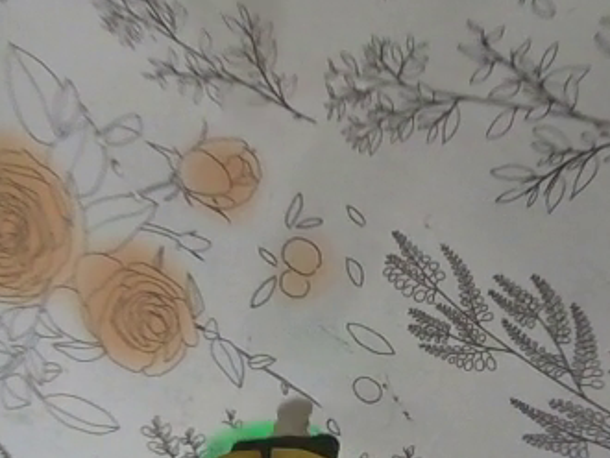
Along the optical axis, pixel (71, 338) is offset behind pixel (566, 442) by 0.02 m.
Looking through the camera, pixel (63, 300) is about 0.17 m away.
Pixel (39, 397) has a depth from the camera of 0.18 m.
The depth at pixel (374, 292) is 0.16 m.
The camera sees pixel (442, 325) at a depth of 0.15 m.
A string stretched from pixel (65, 392) to pixel (63, 300) would measure 0.02 m.
The direct distance between pixel (374, 292) and pixel (566, 442) works out to 0.05 m.
